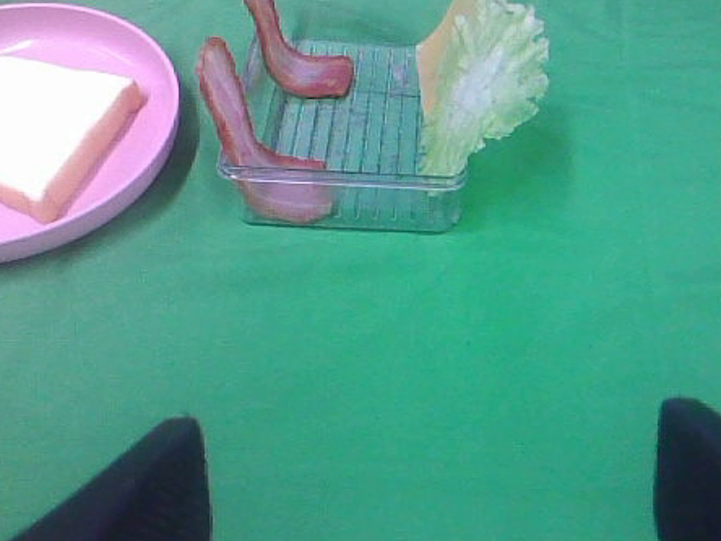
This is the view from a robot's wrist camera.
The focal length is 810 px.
1. Are the camera and the point at [593, 338] less than 0.8 m apart? True or false?
True.
2. I want to know how far the point at [449, 39] is from the camera. Answer in a sentence.
I'd say 0.482 m.
3. How distant is the point at [421, 345] from the point at [593, 338]? Tell me briefly.
Just about 0.089 m.
